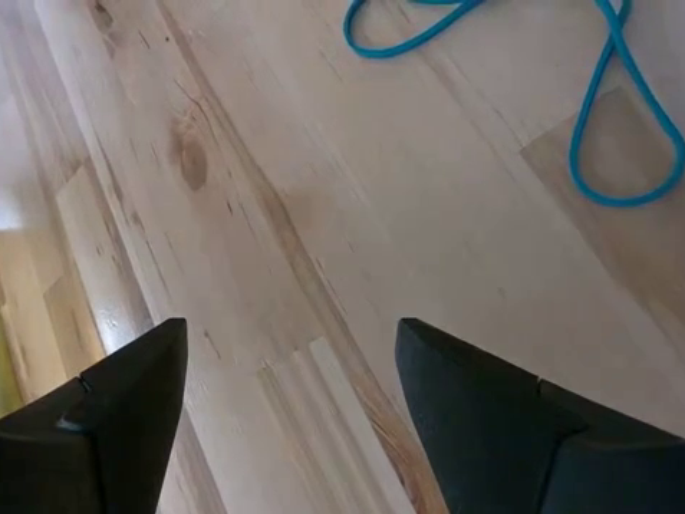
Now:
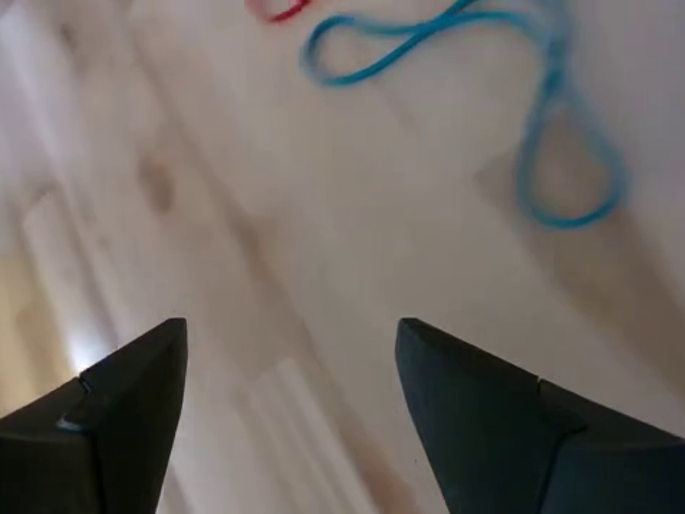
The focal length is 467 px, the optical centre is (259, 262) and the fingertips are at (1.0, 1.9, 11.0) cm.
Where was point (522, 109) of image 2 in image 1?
[577, 81]
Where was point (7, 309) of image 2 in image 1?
[39, 283]
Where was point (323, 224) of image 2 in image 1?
[360, 201]
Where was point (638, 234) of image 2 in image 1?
out of view
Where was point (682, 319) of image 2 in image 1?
out of view
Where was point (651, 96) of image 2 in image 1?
out of view
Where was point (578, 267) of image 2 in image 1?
[633, 249]
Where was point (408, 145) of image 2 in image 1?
[453, 120]
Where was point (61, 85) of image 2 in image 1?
[93, 61]
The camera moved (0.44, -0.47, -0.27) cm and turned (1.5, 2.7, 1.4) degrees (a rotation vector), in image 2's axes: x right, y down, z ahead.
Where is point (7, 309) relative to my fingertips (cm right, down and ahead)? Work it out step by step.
In image 1: (39, 283)
Lens distortion: small
With the camera's turn undone = (39, 283) rotated by (-1.5, -2.7, -1.4) degrees = (12, 302)
Disparity in y = 302 - 309 = -7 px, too small to triangulate
Depth ≈ 31.1 cm
Right of the camera = (x - centre x) × depth / focal length = (7 - 259) × 31.1 / 467 = -16.8 cm
Down from the camera = (y - centre y) × depth / focal length = (309 - 262) × 31.1 / 467 = 3.1 cm
From the fingertips = (right, down, depth) - fingertips = (-16.8, 3.1, 31.1) - (1.0, 1.9, 11.0) = (-17.8, 1.2, 20.1) cm
Between the fingers? no
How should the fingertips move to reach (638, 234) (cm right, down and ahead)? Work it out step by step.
In image 1: out of view, so can't triangulate
Depth ≈ 13.5 cm
Right of the camera = (x - centre x) × depth / focal length = (638 - 259) × 13.5 / 467 = 11.0 cm
Down from the camera = (y - centre y) × depth / focal length = (234 - 262) × 13.5 / 467 = -0.8 cm
From the fingertips = (right, down, depth) - fingertips = (11.0, -0.8, 13.5) - (1.0, 1.9, 11.0) = (10.0, -2.7, 2.5) cm
Between the fingers? no
